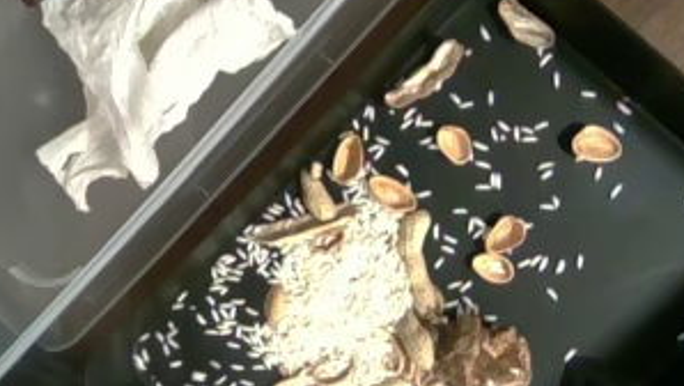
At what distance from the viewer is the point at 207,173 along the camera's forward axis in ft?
1.15

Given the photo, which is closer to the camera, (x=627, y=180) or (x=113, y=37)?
(x=113, y=37)

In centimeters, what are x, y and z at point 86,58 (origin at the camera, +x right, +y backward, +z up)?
(-11.2, -31.1, 5.9)

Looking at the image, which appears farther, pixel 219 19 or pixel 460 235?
pixel 460 235

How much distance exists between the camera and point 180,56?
323 millimetres

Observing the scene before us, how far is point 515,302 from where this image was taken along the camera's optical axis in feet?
1.16

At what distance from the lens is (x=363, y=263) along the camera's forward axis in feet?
1.16

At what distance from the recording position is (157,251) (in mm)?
357

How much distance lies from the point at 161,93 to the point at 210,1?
0.05 metres

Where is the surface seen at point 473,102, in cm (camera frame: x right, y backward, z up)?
(5.6, -34.5, 4.1)

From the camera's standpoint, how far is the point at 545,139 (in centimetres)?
34.6

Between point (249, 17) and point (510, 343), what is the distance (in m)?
0.18

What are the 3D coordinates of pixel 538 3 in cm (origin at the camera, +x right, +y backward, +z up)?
(8.3, -34.0, 8.3)

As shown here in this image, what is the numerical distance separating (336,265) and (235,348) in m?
0.06

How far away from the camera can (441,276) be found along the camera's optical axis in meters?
0.35

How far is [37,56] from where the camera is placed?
35.0 cm

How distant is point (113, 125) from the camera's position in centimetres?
31.0

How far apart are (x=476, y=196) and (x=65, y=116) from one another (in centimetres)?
19.8

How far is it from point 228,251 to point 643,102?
19.2 cm

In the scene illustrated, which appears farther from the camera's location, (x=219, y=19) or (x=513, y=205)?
(x=513, y=205)

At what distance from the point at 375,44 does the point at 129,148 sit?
4.78 inches
